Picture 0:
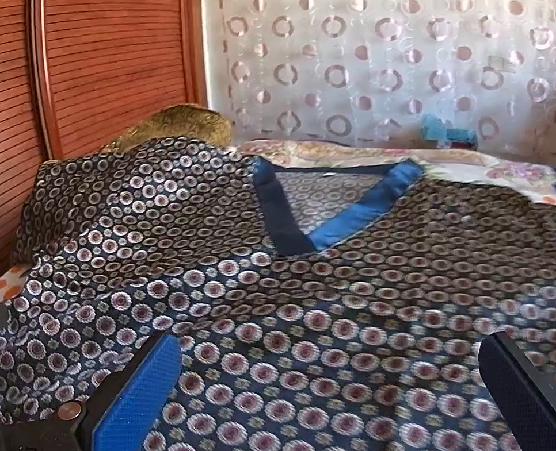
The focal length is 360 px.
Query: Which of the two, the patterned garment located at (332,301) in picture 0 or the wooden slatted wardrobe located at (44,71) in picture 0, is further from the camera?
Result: the wooden slatted wardrobe
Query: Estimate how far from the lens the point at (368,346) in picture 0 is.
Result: 21.2 centimeters
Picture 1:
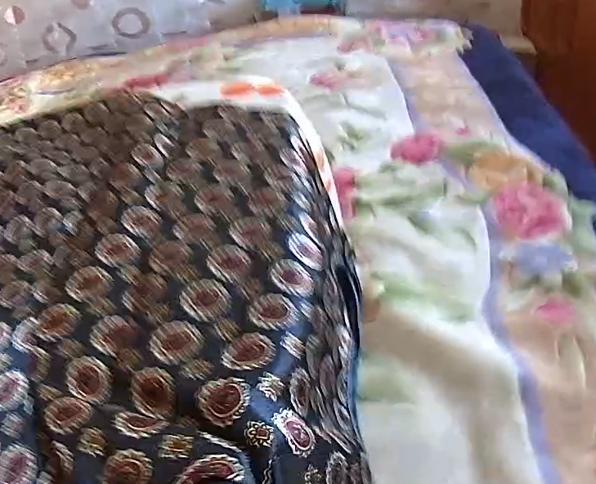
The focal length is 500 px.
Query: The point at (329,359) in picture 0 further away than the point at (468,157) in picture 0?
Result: no
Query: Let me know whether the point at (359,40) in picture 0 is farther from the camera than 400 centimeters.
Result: no
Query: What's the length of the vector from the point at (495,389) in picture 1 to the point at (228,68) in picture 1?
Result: 88.9 centimeters
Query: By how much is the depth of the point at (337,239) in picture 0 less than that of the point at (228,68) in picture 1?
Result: 73.9 centimeters
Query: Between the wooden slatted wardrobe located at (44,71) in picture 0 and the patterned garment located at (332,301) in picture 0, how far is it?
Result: 85.6 centimeters
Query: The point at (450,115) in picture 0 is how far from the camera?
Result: 181.6 centimeters
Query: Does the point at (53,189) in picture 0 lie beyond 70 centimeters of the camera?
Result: no
